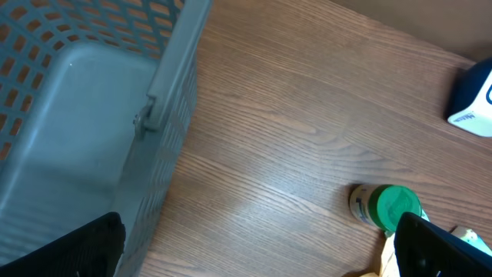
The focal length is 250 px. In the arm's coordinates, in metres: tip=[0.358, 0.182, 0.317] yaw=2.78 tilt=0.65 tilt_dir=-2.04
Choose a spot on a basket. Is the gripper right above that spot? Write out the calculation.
Basket: pixel (98, 58)
Spot straight below the gripper: (229, 195)
Offset right in the image ≈ -0.230 m
Offset up in the image ≈ 0.226 m
Image right, in the arm's axes = (cos(yaw), sin(yaw)) = (cos(2.78), sin(2.78)) = (-0.935, 0.354)
Image up, in the arm's axes = (-sin(yaw), cos(yaw)) = (-0.354, -0.935)
Move = offset right × image right + offset up × image up = -0.230 × (-0.935, 0.354) + 0.226 × (-0.354, -0.935) = (0.135, -0.293) m
Goal = tip + move = (0.358, 0.182) + (0.135, -0.293) = (0.493, -0.111) m
Distance to move = √(0.135² + (-0.293)²) = 0.323 m
Lined up (within 0.02 m)? 0.323 ≥ 0.02, so no
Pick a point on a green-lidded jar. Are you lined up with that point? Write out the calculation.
Green-lidded jar: pixel (380, 202)
Spot straight below the gripper: (229, 195)
Offset right in the image ≈ 0.174 m
Offset up in the image ≈ -0.002 m
Image right, in the arm's axes = (cos(yaw), sin(yaw)) = (cos(2.78), sin(2.78)) = (-0.935, 0.354)
Image up, in the arm's axes = (-sin(yaw), cos(yaw)) = (-0.354, -0.935)
Move = offset right × image right + offset up × image up = 0.174 × (-0.935, 0.354) + (-0.002) × (-0.354, -0.935) = (-0.162, 0.063) m
Goal = tip + move = (0.358, 0.182) + (-0.162, 0.063) = (0.196, 0.245) m
Distance to move = √((-0.162)² + 0.063²) = 0.174 m
Lined up (within 0.02 m)? 0.174 ≥ 0.02, so no
